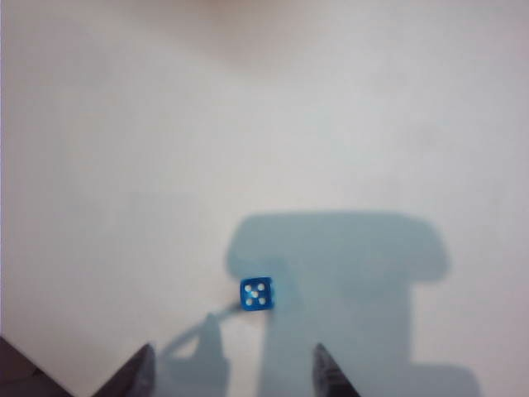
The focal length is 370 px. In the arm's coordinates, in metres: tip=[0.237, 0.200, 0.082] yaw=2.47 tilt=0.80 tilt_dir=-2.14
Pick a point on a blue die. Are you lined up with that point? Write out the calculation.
Blue die: pixel (257, 293)
Where the gripper would land if lowered straight down: (261, 326)
Offset right in the picture ≈ -0.001 m
Offset up in the picture ≈ 0.012 m
Picture right, in the arm's axes = (cos(yaw), sin(yaw)) = (cos(2.47), sin(2.47)) = (-0.783, 0.622)
Picture up, in the arm's axes = (-sin(yaw), cos(yaw)) = (-0.622, -0.783)
Move = offset right × picture right + offset up × picture up = -0.001 × (-0.783, 0.622) + 0.012 × (-0.622, -0.783) = (-0.007, -0.010) m
Target = tip + move = (0.237, 0.200) + (-0.007, -0.010) = (0.230, 0.190) m
Distance to move = √((-0.007)² + (-0.010)²) = 0.012 m
Lined up (within 0.02 m)? 0.012 < 0.02, so yes
